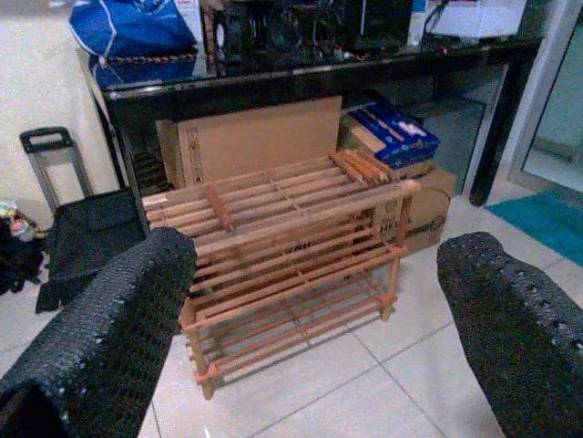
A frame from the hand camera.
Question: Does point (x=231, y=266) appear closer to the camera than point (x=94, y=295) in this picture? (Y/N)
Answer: N.

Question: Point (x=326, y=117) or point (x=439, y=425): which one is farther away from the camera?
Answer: Point (x=326, y=117).

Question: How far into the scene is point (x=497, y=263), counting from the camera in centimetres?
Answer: 8.0 centimetres.

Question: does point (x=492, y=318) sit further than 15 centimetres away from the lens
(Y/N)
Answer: N.

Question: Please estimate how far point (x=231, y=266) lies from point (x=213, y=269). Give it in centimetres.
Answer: 5.2 centimetres.

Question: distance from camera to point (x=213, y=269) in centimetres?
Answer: 84.5 centimetres.

